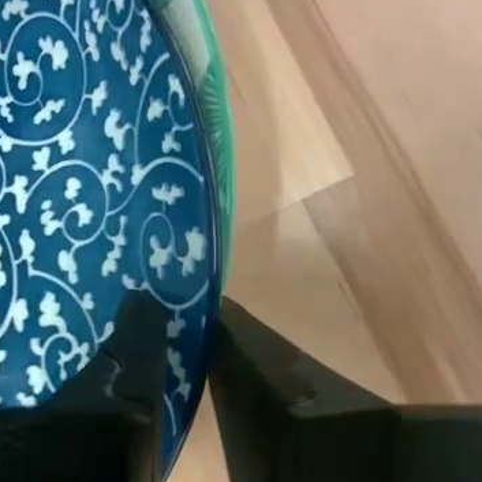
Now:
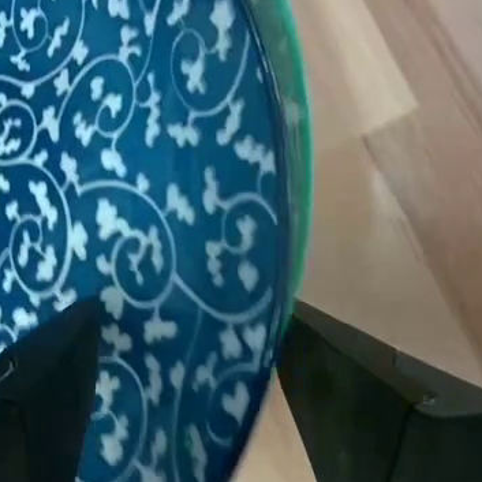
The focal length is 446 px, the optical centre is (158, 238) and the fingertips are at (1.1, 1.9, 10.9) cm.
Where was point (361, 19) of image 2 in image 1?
[299, 86]
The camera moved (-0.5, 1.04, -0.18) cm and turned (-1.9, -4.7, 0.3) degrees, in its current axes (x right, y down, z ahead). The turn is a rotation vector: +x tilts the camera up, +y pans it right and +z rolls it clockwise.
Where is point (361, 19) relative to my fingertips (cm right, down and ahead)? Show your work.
Match in image 1: (299, 86)
Lens distortion: small
With the camera's turn undone = (299, 86) rotated by (1.9, 4.7, -0.3) degrees = (342, 64)
Disparity in y = 64 - 19 = 45 px
Pixels from centre = 64 - 238 = -174 px
Depth = (focal length * move down - pixels from centre * move ahead) / disparity = (446 * 1.04 - (-174) * (-0.18)) / 45 = (463.84 - 31.32) / 45 = 432.52 / 45 = 9.6 cm
Right of the camera = (x - centre x) * depth / focal length = (361 - 158) * 9.6 / 446 = 4.4 cm
Down from the camera = (y - centre y) * depth / focal length = (19 - 238) * 9.6 / 446 = -4.7 cm
From the fingertips = (right, down, depth) - fingertips = (4.4, -4.7, 9.6) - (1.1, 1.9, 10.9) = (3.3, -6.6, -1.3) cm
Between the fingers? no
